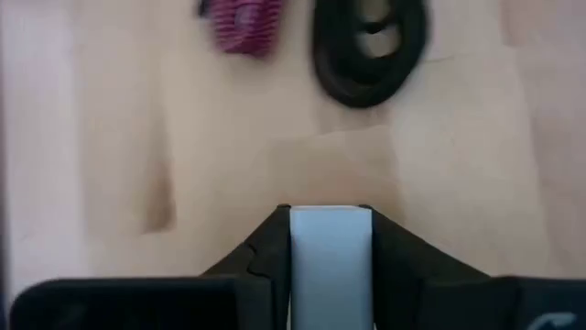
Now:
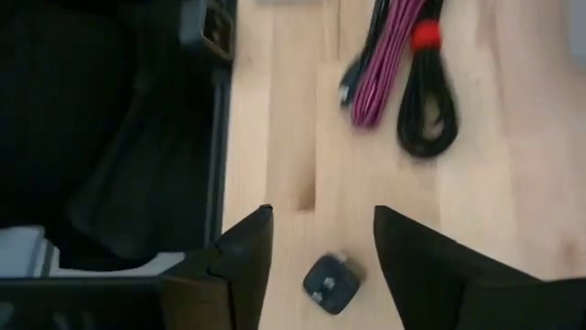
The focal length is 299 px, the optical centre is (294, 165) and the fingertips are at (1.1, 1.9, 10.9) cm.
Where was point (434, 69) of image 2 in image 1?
out of view
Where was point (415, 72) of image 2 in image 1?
out of view
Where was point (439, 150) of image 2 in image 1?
[394, 86]
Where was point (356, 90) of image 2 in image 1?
out of view
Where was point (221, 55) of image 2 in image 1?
out of view
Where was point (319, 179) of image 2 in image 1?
[176, 169]
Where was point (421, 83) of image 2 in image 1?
out of view
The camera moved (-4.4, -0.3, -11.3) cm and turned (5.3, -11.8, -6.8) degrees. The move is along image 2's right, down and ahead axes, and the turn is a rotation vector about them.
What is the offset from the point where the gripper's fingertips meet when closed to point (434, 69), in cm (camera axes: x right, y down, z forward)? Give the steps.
Match in image 1: out of view, so can't triangulate
Estimated depth ≈ 22.0 cm
Right of the camera = (x - centre x) · depth / focal length = (434 - 294) · 22.0 / 299 = 10.3 cm
Down from the camera = (y - centre y) · depth / focal length = (69 - 165) · 22.0 / 299 = -7.1 cm
Offset = (right, down, depth) - fingertips = (10.3, -7.1, 22.0) - (1.1, 1.9, 10.9) = (9.2, -9.0, 11.1) cm
If I closed now, would that point be between the fingertips? no
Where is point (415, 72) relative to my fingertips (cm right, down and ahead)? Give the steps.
Match in image 1: out of view, so can't triangulate
Estimated depth ≈ 22.3 cm
Right of the camera = (x - centre x) · depth / focal length = (415 - 294) · 22.3 / 299 = 9.0 cm
Down from the camera = (y - centre y) · depth / focal length = (72 - 165) · 22.3 / 299 = -6.9 cm
Offset = (right, down, depth) - fingertips = (9.0, -6.9, 22.3) - (1.1, 1.9, 10.9) = (7.9, -8.8, 11.4) cm
If I closed now, would that point be between the fingertips? no
